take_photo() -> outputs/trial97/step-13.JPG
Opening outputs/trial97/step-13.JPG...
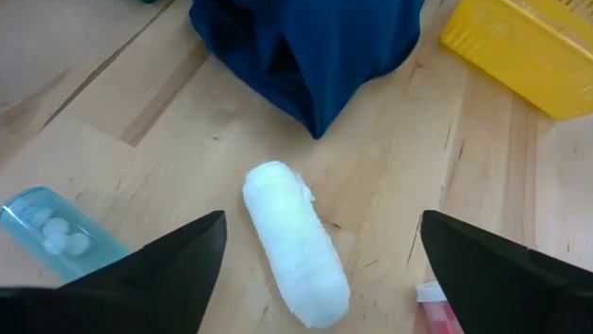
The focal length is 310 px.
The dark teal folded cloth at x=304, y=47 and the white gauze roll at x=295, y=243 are ten centimetres apart.
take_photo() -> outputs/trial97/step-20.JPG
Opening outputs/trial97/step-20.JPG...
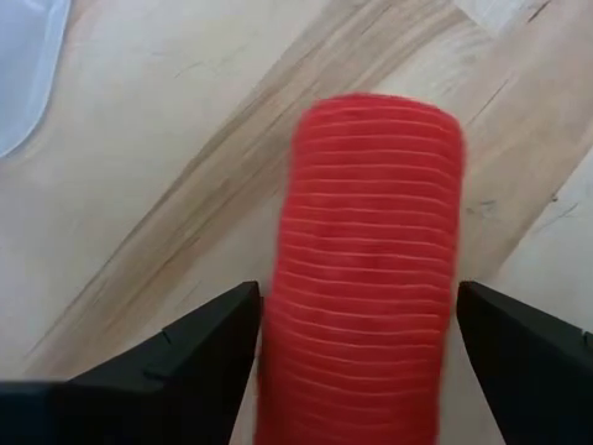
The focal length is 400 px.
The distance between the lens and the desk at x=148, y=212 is eleven centimetres.
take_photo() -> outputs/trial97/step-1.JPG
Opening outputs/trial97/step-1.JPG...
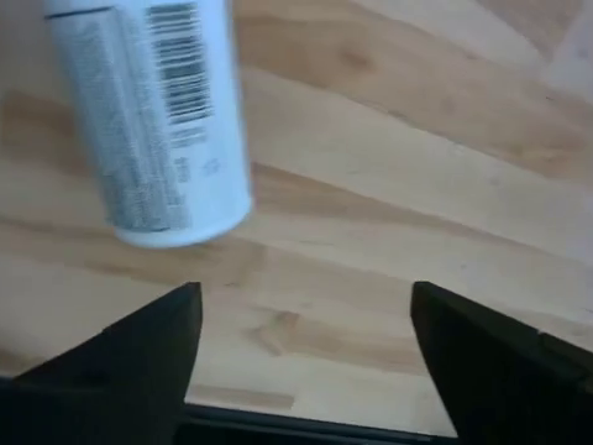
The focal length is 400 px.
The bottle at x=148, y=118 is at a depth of twelve centimetres.
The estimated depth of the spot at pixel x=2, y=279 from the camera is twenty-one centimetres.
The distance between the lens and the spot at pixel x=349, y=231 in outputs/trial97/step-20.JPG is nine centimetres.
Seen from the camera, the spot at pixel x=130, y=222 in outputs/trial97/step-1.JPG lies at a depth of fourteen centimetres.
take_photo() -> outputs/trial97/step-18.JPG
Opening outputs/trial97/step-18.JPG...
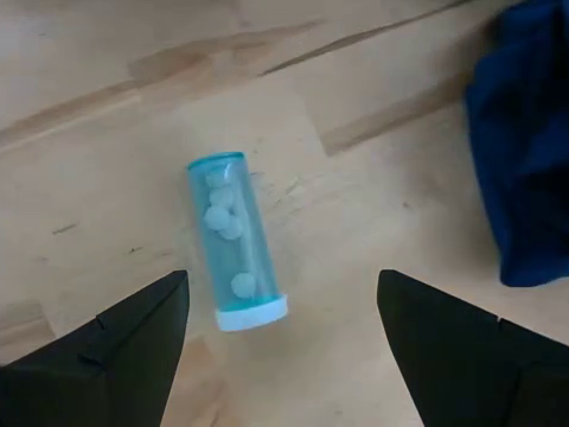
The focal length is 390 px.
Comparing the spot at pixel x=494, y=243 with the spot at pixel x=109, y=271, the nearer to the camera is the spot at pixel x=109, y=271.
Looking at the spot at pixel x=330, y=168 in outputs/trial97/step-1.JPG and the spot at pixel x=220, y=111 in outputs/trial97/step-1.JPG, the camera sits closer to the spot at pixel x=220, y=111 in outputs/trial97/step-1.JPG.
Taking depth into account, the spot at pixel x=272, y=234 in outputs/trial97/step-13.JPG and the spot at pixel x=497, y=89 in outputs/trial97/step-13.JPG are twenty-three centimetres apart.
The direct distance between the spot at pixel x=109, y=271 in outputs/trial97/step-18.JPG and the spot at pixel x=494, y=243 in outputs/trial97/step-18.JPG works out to eighteen centimetres.
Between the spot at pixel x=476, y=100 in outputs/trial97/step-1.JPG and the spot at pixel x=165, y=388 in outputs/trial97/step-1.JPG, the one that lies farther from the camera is the spot at pixel x=476, y=100 in outputs/trial97/step-1.JPG.
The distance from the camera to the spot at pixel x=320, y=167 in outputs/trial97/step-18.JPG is seventeen centimetres.
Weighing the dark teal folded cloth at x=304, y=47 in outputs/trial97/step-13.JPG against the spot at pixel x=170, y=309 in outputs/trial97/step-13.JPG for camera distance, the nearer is the spot at pixel x=170, y=309 in outputs/trial97/step-13.JPG.
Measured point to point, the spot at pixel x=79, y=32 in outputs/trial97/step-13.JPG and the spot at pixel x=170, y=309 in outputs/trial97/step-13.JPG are nineteen centimetres apart.
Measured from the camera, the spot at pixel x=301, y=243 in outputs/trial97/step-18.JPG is sixteen centimetres away.
